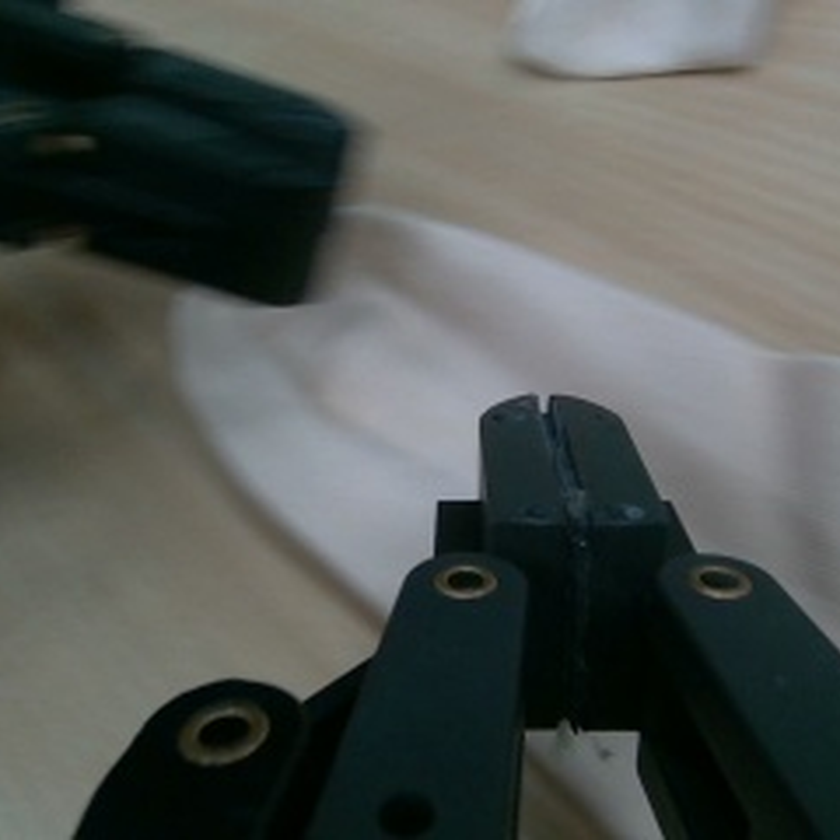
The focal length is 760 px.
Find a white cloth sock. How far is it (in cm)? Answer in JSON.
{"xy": [593, 40], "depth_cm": 22.3}
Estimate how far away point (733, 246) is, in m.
0.172
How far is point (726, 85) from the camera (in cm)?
20.2
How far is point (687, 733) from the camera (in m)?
0.068
